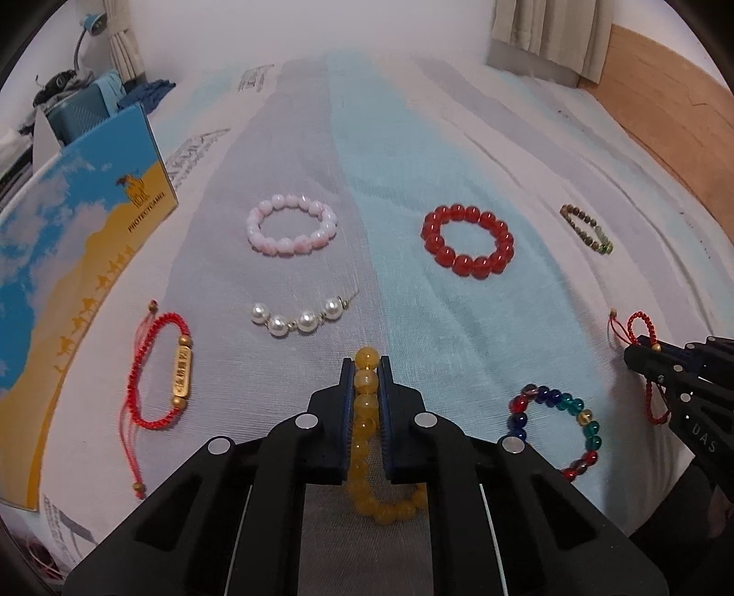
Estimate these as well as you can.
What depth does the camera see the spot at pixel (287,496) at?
48 mm
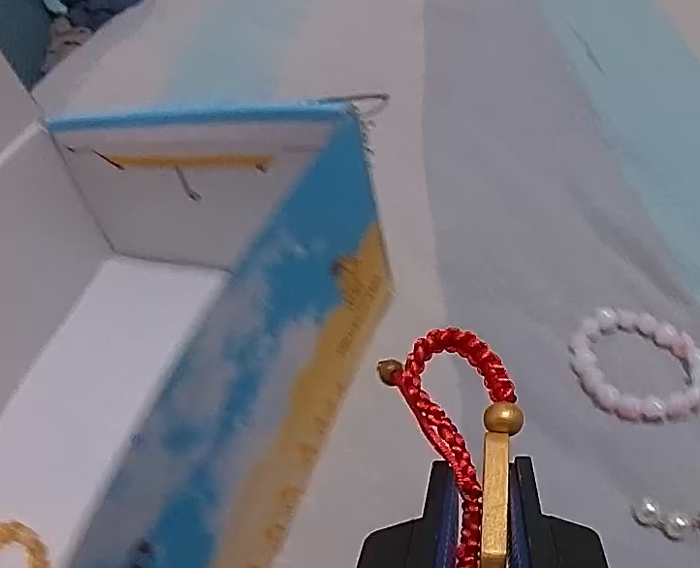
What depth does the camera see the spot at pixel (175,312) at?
365 mm
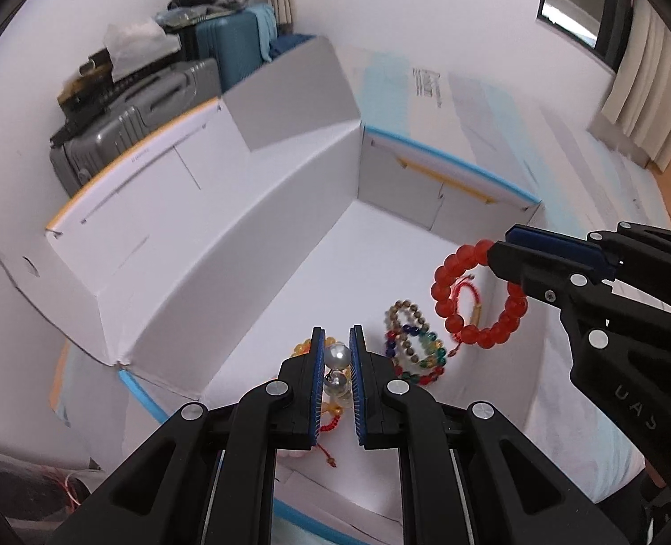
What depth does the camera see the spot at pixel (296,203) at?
251 mm
